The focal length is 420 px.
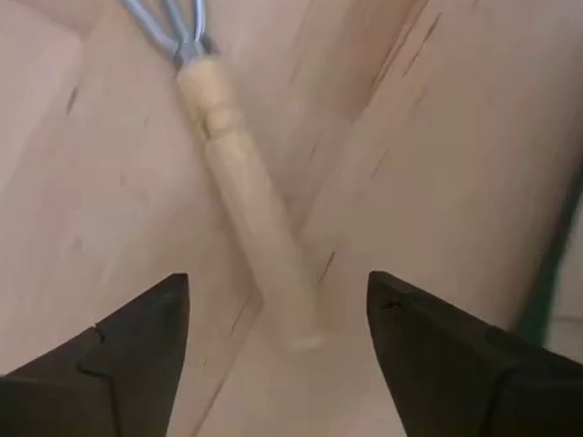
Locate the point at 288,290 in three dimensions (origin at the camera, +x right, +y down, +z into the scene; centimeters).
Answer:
(-0.1, 2.1, 12.7)

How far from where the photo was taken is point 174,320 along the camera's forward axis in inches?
3.26

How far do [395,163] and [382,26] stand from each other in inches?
1.93

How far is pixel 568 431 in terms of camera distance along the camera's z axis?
5.4cm

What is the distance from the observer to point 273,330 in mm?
143

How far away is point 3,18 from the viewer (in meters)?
0.12

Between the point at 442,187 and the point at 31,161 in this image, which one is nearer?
the point at 31,161

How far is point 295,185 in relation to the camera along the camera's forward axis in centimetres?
14.6

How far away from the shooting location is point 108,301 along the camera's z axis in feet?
0.43

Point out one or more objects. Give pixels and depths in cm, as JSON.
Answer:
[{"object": "hand fork", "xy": [244, 204], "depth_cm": 12.5}]

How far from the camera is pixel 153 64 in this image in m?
0.14

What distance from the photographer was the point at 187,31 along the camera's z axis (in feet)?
0.44

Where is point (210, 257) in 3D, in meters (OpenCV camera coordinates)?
(-0.027, 0.013, 0.139)

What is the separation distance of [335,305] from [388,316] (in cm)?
5.3

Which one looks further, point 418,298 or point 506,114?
point 506,114

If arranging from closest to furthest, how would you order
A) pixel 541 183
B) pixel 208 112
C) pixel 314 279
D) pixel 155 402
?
pixel 155 402, pixel 208 112, pixel 314 279, pixel 541 183

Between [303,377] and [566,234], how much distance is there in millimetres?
106

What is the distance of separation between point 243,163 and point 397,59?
72 millimetres
